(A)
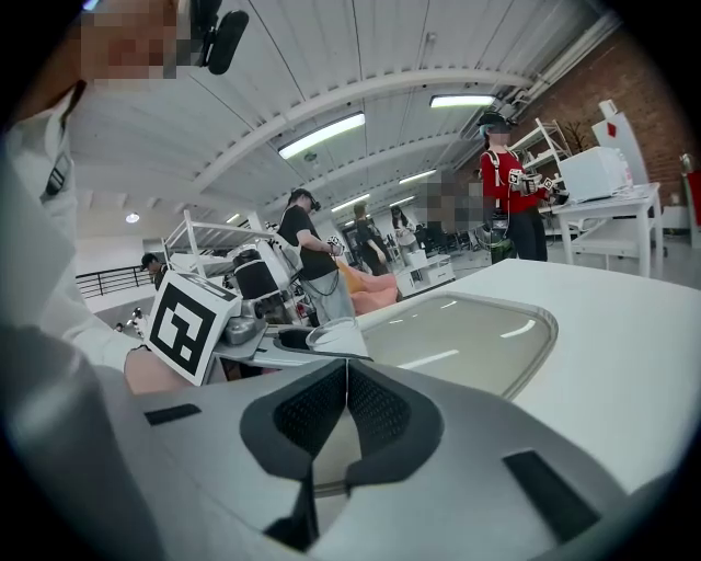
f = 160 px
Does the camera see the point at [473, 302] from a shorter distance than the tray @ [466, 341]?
no
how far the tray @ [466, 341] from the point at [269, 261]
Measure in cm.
124.4
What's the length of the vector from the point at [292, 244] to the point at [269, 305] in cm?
90.5
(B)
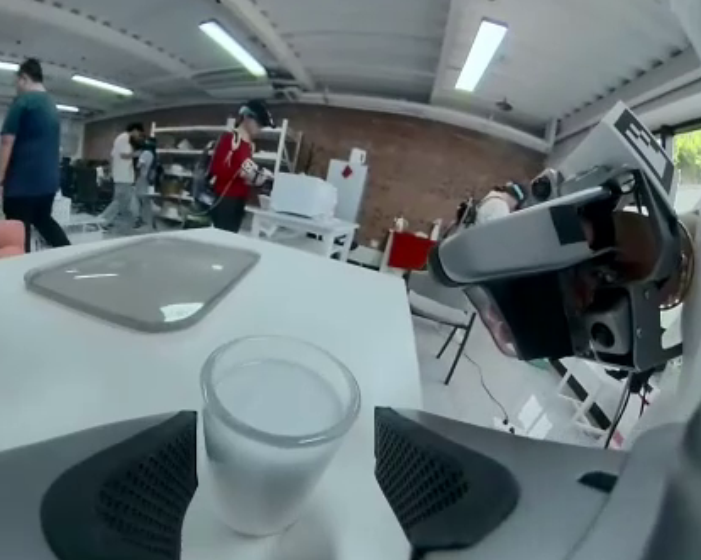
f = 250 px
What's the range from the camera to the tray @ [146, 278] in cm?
27.7
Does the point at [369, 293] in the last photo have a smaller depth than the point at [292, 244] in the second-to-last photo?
yes
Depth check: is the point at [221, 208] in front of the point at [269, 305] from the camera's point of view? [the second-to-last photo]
no
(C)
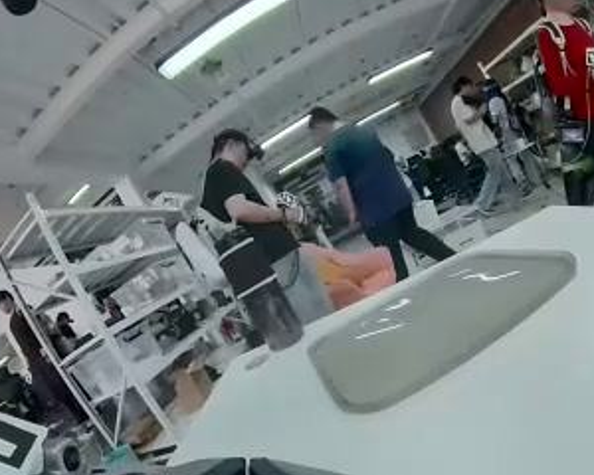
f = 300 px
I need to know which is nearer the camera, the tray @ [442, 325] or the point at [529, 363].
point at [529, 363]
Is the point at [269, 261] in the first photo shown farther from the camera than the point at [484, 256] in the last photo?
yes
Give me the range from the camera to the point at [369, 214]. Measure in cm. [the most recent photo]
216.0
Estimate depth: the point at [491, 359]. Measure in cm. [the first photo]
12.6
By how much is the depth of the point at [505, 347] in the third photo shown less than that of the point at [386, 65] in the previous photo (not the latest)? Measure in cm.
260.3
